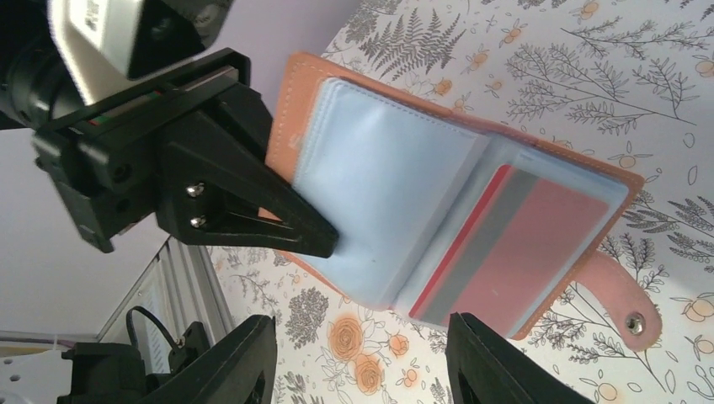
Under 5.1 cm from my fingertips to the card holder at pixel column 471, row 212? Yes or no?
no
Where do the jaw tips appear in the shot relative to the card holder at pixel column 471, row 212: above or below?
below
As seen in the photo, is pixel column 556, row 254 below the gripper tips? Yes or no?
no
